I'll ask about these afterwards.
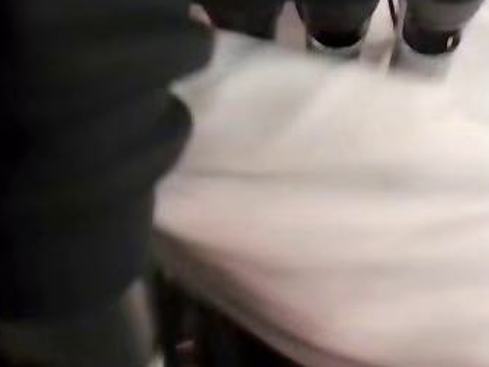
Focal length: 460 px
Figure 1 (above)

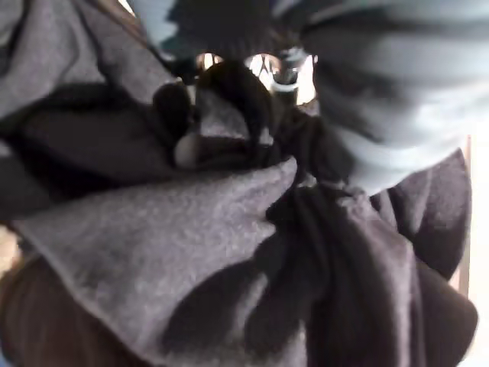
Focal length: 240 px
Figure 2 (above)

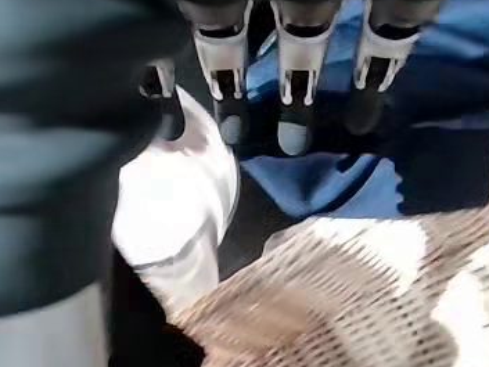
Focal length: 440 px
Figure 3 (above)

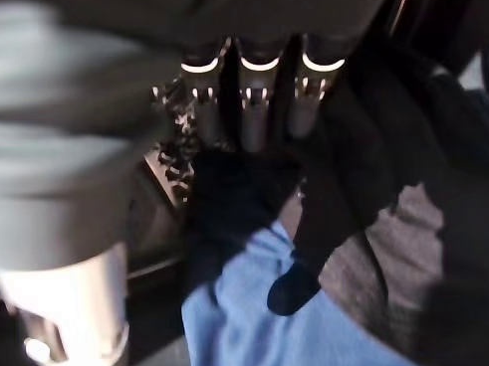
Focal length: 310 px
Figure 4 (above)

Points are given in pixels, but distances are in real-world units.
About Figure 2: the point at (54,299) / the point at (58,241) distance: 2.6 cm.
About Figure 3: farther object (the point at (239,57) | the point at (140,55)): The point at (239,57).
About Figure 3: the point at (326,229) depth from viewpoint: 23.9 cm.
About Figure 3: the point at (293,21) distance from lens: 13.4 cm.
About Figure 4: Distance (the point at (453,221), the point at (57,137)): 15.4 cm.
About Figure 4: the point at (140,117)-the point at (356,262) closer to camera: The point at (140,117).
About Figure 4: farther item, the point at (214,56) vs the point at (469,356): The point at (469,356).
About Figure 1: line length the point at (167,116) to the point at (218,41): 5.2 cm.
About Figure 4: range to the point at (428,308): 14.3 cm.
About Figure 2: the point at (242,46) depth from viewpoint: 8.2 cm.
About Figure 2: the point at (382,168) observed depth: 7.9 cm.
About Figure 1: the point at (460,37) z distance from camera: 11.1 cm.
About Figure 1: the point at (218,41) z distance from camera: 11.2 cm.
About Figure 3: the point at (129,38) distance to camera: 6.0 cm.
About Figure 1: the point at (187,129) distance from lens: 7.2 cm.
